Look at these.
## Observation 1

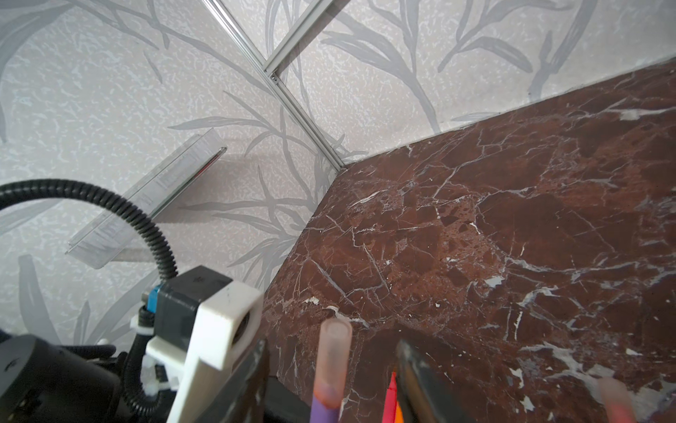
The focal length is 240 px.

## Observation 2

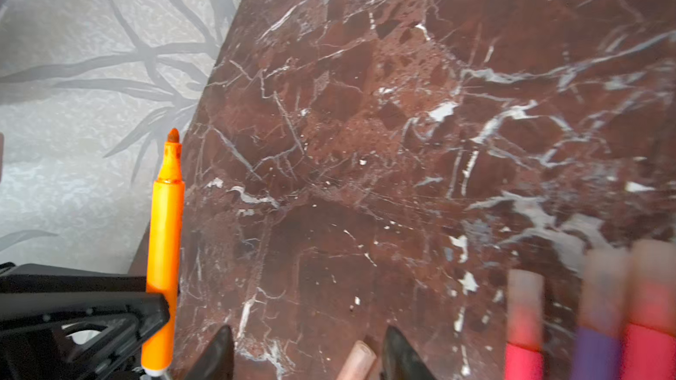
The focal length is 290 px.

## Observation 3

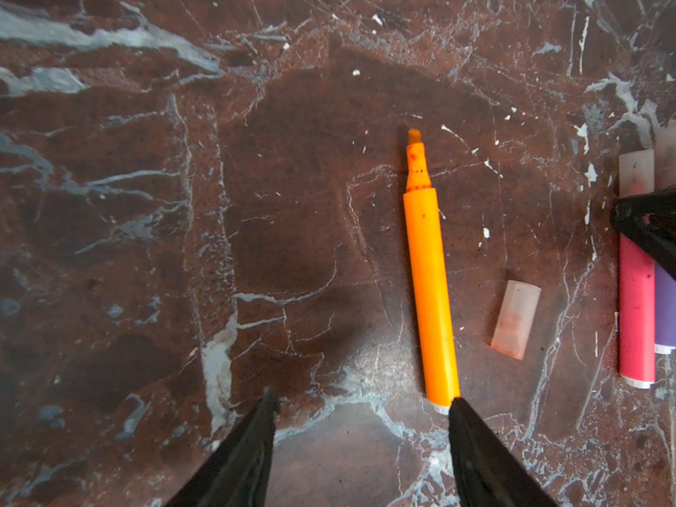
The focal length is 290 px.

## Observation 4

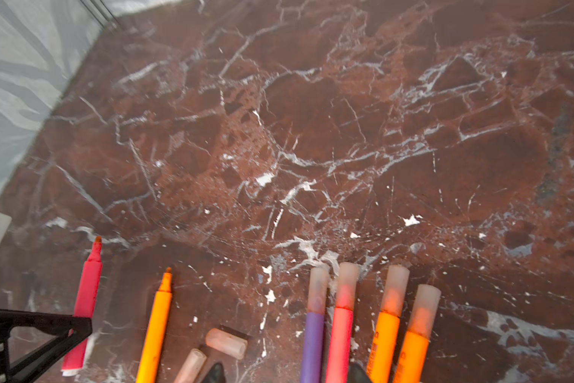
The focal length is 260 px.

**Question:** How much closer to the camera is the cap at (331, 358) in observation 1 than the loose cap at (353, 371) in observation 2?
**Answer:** 92 mm

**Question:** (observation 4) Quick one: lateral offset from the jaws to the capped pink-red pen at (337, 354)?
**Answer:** right 44 mm

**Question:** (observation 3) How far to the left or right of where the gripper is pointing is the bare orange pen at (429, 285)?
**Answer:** right 31 mm

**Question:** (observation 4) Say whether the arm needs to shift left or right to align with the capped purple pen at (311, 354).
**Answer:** right

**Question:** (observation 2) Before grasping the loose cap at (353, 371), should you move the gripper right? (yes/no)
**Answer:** yes

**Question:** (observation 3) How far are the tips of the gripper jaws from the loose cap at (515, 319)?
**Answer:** 95 mm

